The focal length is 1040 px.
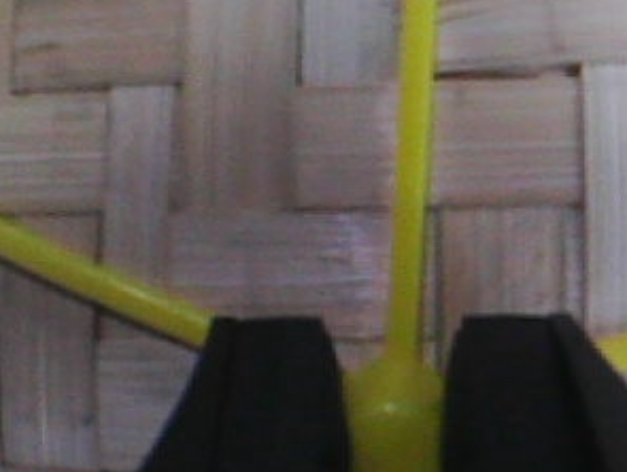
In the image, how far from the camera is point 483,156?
0.422 feet

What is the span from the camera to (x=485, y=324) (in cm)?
11.2

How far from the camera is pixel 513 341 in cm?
10.9

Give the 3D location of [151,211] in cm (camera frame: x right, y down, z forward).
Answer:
(-2.0, -0.3, 13.5)

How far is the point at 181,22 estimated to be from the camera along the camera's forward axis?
0.13 metres

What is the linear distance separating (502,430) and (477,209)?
0.04 meters

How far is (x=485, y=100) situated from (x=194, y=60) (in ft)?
0.12

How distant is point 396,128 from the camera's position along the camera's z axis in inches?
5.09

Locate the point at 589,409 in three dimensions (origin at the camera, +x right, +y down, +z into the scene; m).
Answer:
(0.024, 0.015, 0.093)

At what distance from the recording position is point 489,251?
0.13 metres

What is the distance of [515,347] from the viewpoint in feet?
0.35

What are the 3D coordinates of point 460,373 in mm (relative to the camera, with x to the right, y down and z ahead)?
(15, 14, 105)

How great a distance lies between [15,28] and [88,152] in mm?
19

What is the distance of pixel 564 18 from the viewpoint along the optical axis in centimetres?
12.8

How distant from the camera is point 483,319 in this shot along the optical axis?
113mm

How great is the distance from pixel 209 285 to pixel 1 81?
0.128 ft

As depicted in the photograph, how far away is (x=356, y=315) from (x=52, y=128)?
0.151 ft
